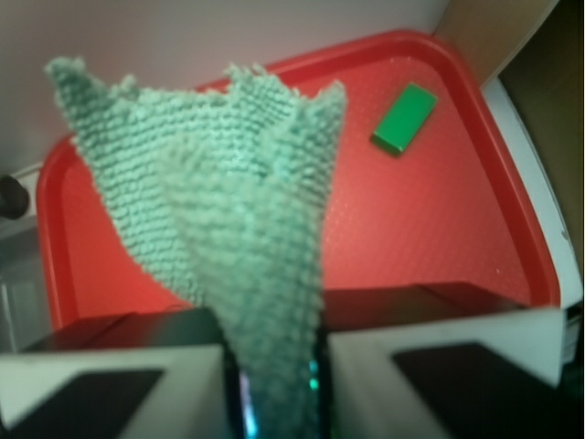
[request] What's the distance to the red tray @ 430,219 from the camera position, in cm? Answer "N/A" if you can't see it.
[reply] roughly 25.0 centimeters
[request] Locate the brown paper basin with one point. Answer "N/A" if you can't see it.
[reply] N/A
